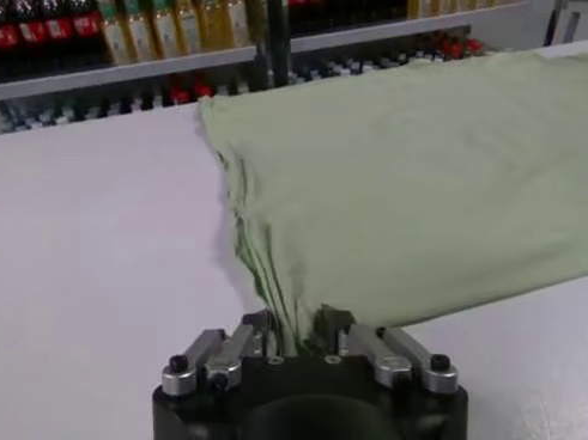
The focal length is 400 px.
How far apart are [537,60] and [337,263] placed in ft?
1.532

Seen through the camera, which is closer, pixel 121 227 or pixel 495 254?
pixel 495 254

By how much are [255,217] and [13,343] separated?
0.615ft

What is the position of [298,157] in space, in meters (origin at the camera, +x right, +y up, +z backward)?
(0.004, 0.063, -0.398)

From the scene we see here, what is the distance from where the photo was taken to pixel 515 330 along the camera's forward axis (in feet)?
0.733

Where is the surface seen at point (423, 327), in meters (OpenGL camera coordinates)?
(0.080, -0.067, -0.249)

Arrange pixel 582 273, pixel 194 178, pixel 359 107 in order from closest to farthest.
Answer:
pixel 582 273
pixel 194 178
pixel 359 107

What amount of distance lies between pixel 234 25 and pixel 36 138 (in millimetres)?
838

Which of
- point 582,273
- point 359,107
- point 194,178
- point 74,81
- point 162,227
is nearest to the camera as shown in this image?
point 582,273

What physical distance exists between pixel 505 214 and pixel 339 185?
0.425 feet

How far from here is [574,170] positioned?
34.1cm

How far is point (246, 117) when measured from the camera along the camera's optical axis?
480 millimetres

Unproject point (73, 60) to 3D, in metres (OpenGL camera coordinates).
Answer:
(-0.639, 0.463, -1.109)

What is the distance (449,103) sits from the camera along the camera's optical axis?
46.6 cm

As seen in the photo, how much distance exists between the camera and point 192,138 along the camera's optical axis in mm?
461

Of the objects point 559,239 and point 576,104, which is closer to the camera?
point 559,239

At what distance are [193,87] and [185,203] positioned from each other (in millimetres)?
1039

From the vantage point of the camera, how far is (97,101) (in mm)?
1306

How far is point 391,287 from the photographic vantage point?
25.4 cm

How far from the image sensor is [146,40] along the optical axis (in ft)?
3.713

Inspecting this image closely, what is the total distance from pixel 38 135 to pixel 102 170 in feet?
0.585

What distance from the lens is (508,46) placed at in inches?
58.05

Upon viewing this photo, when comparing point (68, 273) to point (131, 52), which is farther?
point (131, 52)
